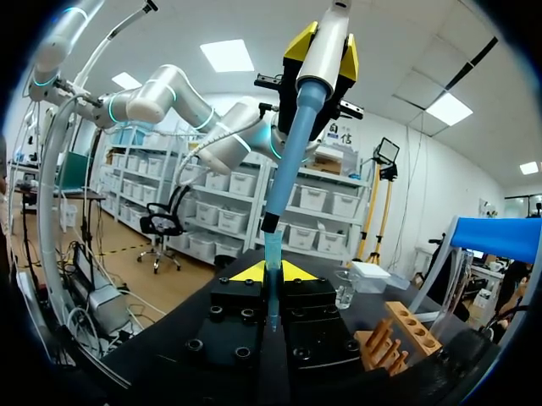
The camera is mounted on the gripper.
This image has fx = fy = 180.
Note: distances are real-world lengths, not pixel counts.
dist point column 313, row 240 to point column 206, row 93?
around 301 centimeters
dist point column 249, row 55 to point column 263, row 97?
around 91 centimeters
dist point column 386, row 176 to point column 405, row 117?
around 120 centimeters
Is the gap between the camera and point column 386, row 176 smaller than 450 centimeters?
yes
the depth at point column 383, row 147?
around 151 centimeters
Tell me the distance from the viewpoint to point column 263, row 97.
around 254 centimeters
